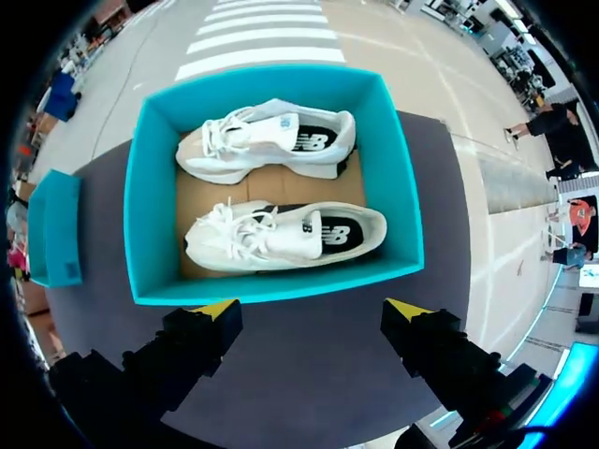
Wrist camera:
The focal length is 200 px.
What's the camera depth reading for the box wall near [272, 285]? (in cm) Reply in plain English.
=> Its depth is about 22.0 cm.
Estimate the distance between the camera and the spot at pixel [298, 66]. (in cm) Reply in plain English.
=> That's 20.5 cm.
Depth of the spot at pixel [428, 109] from the viewer? (in cm) Reply in plain English.
=> I'd estimate 125.5 cm.
For the spot at pixel [242, 195] and the spot at pixel [223, 133], which is farther from the camera? Reply in plain English.
=> The spot at pixel [242, 195] is farther.
When you look at this photo, can you tell me which of the two, the spot at pixel [428, 129] or the spot at pixel [182, 96], is positioned farther away from the camera that took it? Reply in plain English.
=> the spot at pixel [428, 129]
